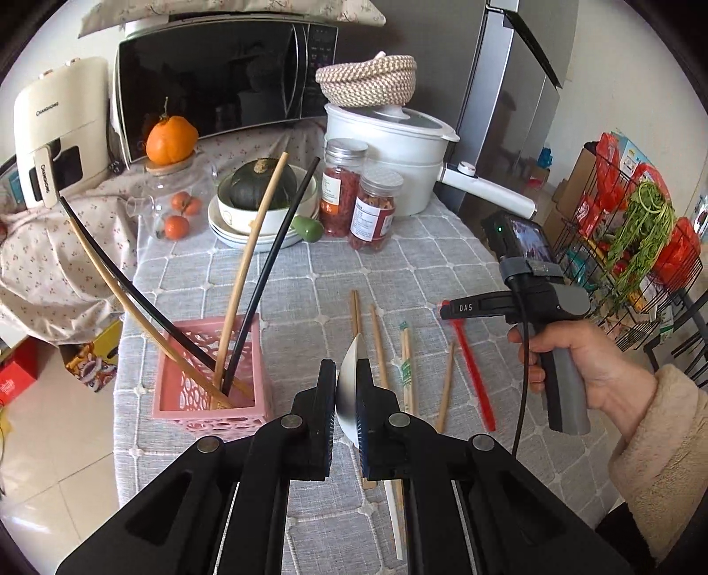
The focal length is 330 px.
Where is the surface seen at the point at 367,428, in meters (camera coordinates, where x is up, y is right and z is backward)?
(-0.037, 0.006, -0.070)

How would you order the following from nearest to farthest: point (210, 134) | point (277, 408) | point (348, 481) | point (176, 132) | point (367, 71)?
point (348, 481), point (277, 408), point (176, 132), point (367, 71), point (210, 134)

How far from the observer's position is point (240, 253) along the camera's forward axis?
368 millimetres

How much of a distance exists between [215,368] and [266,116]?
1.705 ft

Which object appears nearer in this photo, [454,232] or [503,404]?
[503,404]

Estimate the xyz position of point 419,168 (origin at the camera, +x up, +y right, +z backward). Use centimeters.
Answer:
(21.1, 11.9, -39.3)

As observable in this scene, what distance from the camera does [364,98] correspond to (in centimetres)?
33.8

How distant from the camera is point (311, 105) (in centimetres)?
49.5

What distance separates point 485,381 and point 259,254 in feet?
1.113

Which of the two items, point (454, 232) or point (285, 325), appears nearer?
point (285, 325)

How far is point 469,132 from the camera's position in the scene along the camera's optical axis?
0.479m

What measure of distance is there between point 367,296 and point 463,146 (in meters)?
0.451

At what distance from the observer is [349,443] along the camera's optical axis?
0.226m

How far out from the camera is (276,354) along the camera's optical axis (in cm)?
27.9

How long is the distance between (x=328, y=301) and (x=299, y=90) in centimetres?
46.9

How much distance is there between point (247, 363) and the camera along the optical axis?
0.726ft

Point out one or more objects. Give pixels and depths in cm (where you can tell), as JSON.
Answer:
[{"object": "pink basket", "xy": [199, 419], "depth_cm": 13.6}, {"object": "white pot", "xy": [385, 146], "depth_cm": 35.8}, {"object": "squash", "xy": [246, 185], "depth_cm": 32.3}, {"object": "wire rack", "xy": [672, 296]}, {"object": "red spoon", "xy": [473, 376], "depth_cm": 28.3}, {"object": "white spoon", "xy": [349, 389]}]

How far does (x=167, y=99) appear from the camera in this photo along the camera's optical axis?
297 mm
